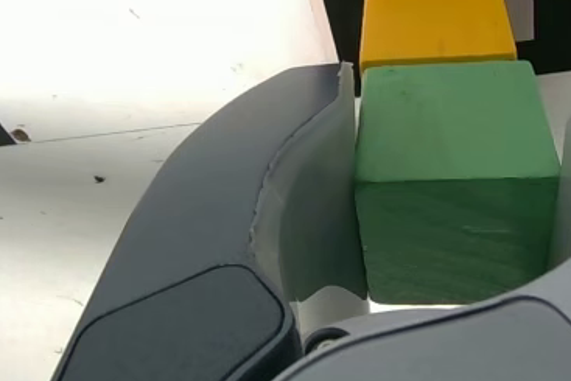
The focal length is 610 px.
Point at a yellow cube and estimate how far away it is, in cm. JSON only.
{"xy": [445, 20], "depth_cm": 16.4}
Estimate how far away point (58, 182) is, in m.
0.316
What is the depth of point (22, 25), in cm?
25.2
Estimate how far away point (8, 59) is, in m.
0.264
